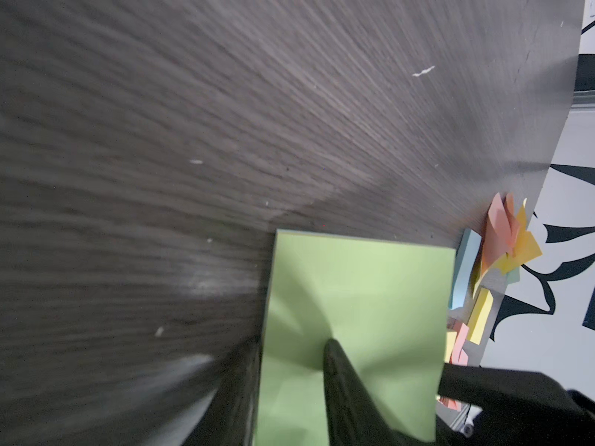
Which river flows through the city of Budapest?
The Danube
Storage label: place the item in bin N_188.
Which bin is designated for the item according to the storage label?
Bin N_188
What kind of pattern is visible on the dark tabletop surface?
Streaked wood grain
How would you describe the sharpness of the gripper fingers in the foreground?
The gripper fingers in the foreground appear blurred and out of focus.
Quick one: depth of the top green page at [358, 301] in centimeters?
approximately 9.6 centimeters
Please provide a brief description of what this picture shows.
A black gripper is positioned over a light green square pad on a dark wood-grain surface, with colourful pieces of paper and a white area with black shapes to the right.
